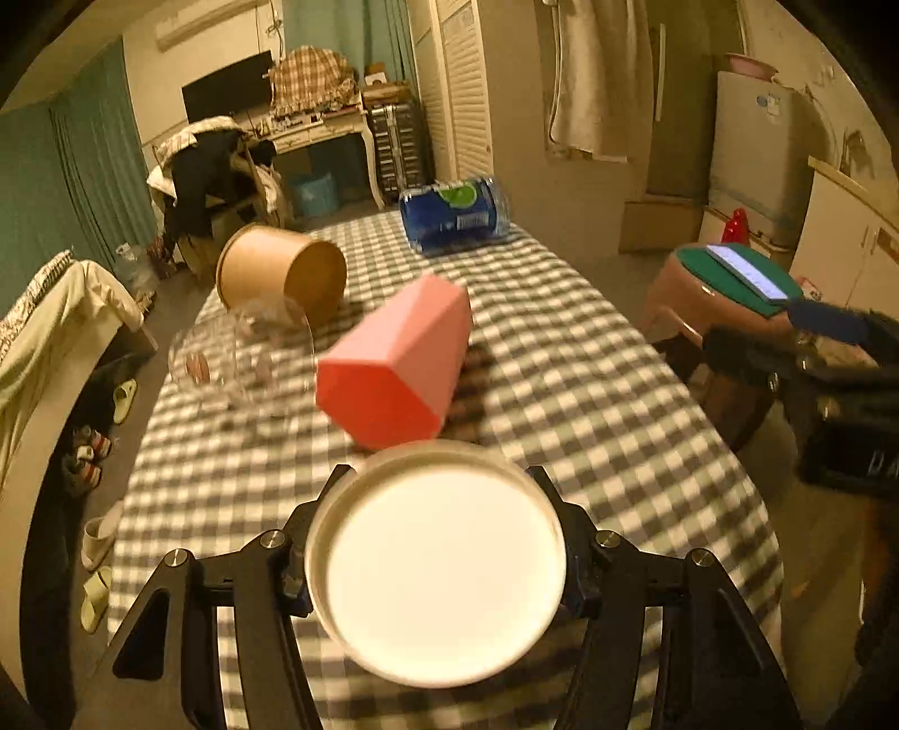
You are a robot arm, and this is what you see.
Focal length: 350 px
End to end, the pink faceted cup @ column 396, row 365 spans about 96 mm.
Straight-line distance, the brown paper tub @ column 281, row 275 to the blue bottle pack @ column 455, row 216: 186 mm.
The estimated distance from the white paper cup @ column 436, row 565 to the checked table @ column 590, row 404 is 145 mm.
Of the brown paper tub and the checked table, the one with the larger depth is the brown paper tub.
